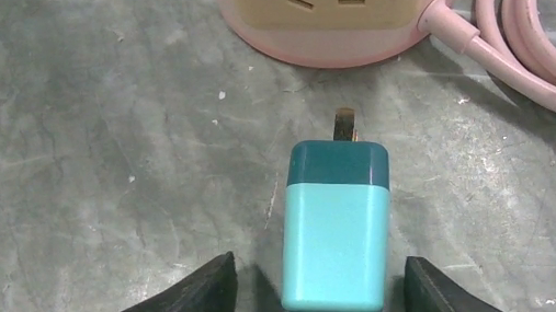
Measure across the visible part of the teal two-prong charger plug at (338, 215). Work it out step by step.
Actual size ~ 2.6 cm
Endpoints: (285, 213), (388, 218)
Size in the image = sqrt((388 - 285)**2 + (218 - 213)**2) = 103 px
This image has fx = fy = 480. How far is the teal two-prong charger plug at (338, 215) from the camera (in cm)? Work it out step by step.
Depth = focal length * actual size / size in the image = 480 * 2.6 / 103 = 12.1 cm
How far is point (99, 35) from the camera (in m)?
0.189
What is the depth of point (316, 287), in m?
0.114
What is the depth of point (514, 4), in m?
0.174
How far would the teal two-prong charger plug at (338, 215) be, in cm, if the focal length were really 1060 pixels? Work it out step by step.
Depth = focal length * actual size / size in the image = 1060 * 2.6 / 103 = 26.8 cm
